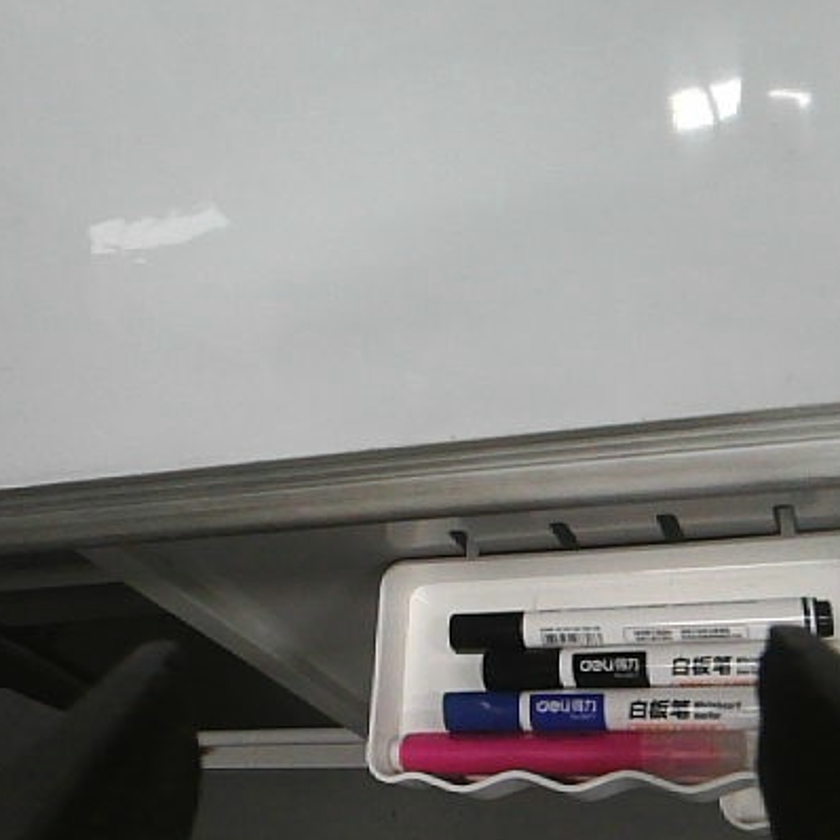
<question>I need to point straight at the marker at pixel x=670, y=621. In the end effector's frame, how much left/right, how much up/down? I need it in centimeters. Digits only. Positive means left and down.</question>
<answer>(-7.7, 13.2)</answer>
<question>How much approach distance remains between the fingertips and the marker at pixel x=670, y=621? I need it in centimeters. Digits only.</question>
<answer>23.7</answer>
